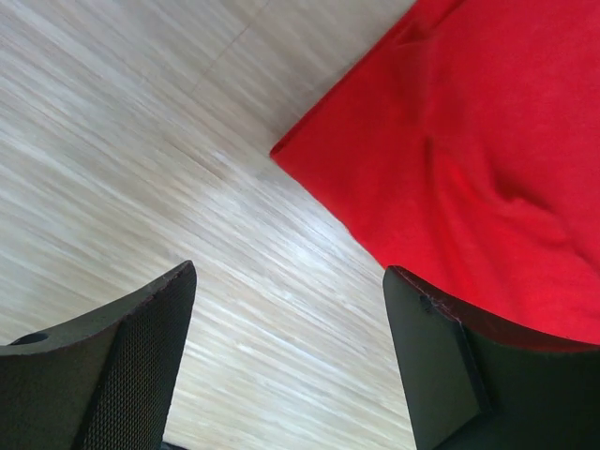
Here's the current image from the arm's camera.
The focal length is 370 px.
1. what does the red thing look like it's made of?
It looks like soft fabric.
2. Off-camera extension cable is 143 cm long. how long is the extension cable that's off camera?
The extension cable is 143 cm long.
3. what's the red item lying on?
a light wood-grain surface
4. Guess how far the red t-shirt seen at (x=487, y=159) is from the lens.
19.1 centimetres
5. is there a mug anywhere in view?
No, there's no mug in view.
